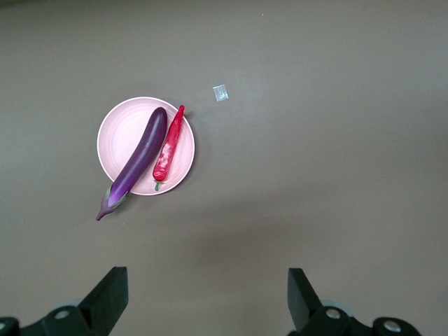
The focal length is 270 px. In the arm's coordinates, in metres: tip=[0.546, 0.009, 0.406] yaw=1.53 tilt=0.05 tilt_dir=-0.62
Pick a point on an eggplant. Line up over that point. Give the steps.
Eggplant: at (137, 161)
Going straight down, the gripper lands at: (227, 174)
Offset right in the image ≈ -0.172 m
Offset up in the image ≈ 0.036 m
Image right, in the arm's axes = (cos(yaw), sin(yaw)) = (cos(1.53), sin(1.53)) = (0.041, 0.999)
Image up, in the arm's axes = (-sin(yaw), cos(yaw)) = (-0.999, 0.041)
Move = offset right × image right + offset up × image up = -0.172 × (0.041, 0.999) + 0.036 × (-0.999, 0.041) = (-0.043, -0.170) m
Goal = tip + move = (0.546, 0.009) + (-0.043, -0.170) = (0.503, -0.161) m
Distance to move = √((-0.043)² + (-0.170)²) = 0.175 m
Lined up already (within 0.02 m)? 0.175 ≥ 0.02, so no
